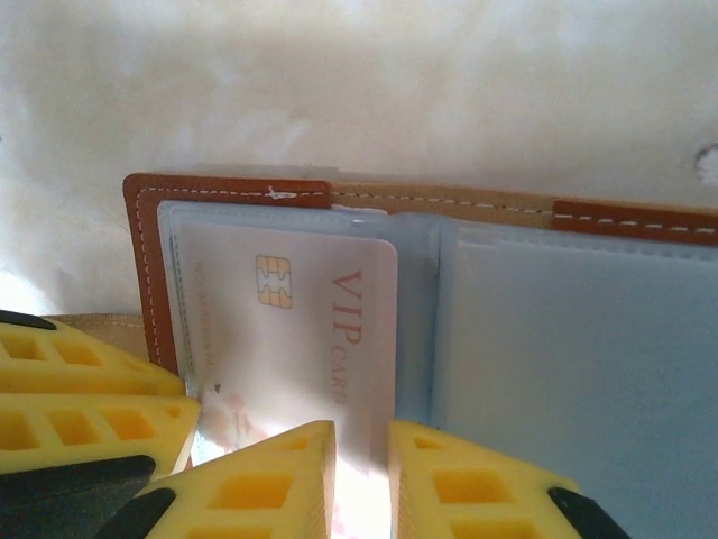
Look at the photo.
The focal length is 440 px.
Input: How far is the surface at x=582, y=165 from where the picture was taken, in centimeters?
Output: 7.6 cm
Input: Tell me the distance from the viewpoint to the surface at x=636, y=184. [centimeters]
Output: 7.4 cm
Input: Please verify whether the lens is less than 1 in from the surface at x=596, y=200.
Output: Nope
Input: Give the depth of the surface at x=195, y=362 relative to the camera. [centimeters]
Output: 11.0 cm
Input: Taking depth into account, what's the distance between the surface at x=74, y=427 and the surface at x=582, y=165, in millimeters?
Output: 104 mm
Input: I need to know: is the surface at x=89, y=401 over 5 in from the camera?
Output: Nope
